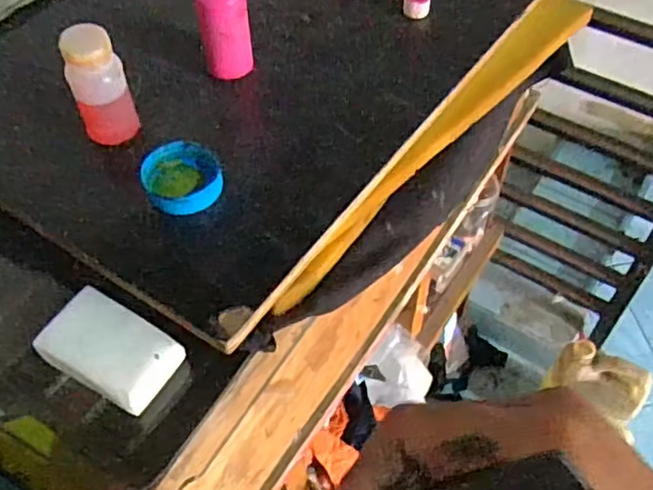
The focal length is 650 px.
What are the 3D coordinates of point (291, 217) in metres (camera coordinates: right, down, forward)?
(-0.027, -0.021, 0.510)

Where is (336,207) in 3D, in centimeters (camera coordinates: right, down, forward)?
(0.8, -3.0, 52.0)

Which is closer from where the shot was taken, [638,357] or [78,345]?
[78,345]

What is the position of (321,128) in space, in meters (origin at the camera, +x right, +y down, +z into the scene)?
(-0.004, -0.103, 0.579)

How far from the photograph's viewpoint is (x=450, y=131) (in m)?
0.585

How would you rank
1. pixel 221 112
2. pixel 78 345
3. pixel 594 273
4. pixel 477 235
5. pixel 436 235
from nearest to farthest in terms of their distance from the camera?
pixel 78 345, pixel 221 112, pixel 436 235, pixel 477 235, pixel 594 273

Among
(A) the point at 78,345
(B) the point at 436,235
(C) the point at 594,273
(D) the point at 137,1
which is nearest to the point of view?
(A) the point at 78,345

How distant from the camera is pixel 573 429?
0.164 meters

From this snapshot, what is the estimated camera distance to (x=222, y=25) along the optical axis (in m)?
0.564

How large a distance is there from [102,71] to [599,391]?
1.053m

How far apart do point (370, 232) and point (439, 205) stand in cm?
8.6

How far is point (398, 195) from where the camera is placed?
0.567 m

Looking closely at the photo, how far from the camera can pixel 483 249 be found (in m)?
1.292

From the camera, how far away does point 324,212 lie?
0.515 m

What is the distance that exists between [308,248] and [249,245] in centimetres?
4.5

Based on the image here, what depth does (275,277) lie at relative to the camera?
1.562 ft

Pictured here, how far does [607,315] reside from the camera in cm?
138.6

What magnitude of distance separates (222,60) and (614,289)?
107.9cm

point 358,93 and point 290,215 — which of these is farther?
point 358,93

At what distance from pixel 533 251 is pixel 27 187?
1166 millimetres

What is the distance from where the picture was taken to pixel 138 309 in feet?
1.576

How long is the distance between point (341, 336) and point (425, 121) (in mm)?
230

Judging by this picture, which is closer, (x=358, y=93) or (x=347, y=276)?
(x=347, y=276)
